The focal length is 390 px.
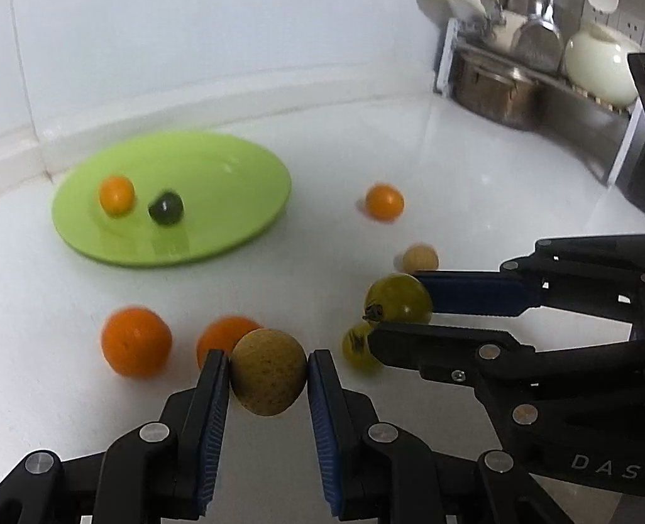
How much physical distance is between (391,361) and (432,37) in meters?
0.726

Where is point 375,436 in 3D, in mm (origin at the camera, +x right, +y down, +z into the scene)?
(13, 39, 81)

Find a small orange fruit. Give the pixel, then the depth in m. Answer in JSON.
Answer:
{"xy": [117, 195], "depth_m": 0.284}

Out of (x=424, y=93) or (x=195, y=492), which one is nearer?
(x=195, y=492)

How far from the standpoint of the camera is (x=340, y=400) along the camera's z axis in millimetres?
97

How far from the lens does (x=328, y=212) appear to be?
34.4 cm

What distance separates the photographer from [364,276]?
0.945ft

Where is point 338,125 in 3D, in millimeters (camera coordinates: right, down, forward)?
(25, -186, 506)

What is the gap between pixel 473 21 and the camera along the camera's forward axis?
620mm

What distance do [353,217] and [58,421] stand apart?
0.921ft

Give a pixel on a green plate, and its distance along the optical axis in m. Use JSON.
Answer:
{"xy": [222, 163], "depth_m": 0.374}

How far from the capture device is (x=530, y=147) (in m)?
0.584

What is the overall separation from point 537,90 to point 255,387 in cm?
72.2

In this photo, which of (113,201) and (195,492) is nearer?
(195,492)

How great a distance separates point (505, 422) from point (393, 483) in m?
0.041

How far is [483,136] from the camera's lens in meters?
0.574

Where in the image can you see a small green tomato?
[360, 349]

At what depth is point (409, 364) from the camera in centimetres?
13.3

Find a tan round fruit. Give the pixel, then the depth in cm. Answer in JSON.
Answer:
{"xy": [268, 371], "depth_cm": 11.2}

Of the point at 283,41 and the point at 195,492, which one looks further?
the point at 283,41

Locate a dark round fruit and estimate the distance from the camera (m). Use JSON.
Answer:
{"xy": [165, 207], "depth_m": 0.282}

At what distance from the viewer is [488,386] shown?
10.3 centimetres
